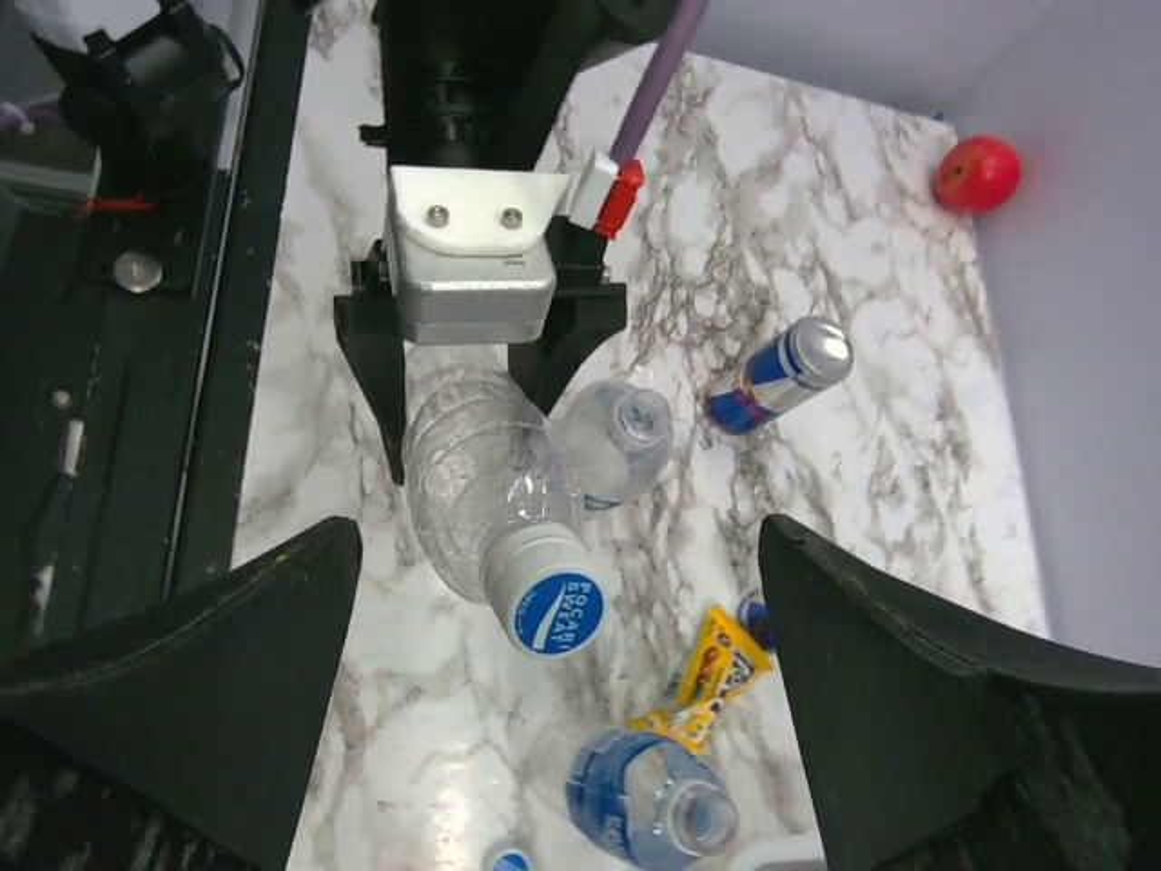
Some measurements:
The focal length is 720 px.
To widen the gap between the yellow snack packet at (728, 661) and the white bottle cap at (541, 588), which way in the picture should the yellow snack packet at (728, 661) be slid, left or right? right
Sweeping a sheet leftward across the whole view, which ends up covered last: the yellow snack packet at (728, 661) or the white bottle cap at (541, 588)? the white bottle cap
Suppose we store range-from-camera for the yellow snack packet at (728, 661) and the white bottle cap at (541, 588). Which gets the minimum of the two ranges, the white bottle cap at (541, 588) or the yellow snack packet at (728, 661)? the white bottle cap
